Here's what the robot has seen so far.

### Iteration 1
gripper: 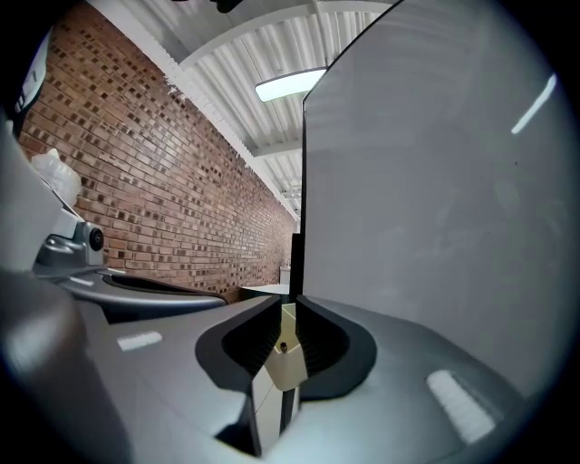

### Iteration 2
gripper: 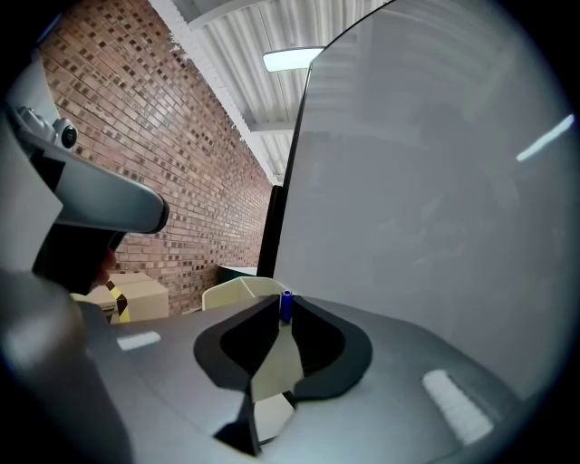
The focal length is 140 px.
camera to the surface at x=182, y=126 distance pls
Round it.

~85 cm

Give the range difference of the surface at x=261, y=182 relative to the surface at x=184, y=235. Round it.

~158 cm

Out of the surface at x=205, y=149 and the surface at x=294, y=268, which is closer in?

the surface at x=294, y=268

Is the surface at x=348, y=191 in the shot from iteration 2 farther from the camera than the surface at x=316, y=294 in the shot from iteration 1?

no

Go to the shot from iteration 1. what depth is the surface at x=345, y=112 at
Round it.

~25 cm

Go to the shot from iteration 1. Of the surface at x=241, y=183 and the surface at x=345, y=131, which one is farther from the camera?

the surface at x=241, y=183

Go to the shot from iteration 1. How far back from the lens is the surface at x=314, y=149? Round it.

~34 cm

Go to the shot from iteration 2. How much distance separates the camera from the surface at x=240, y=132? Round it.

~170 cm

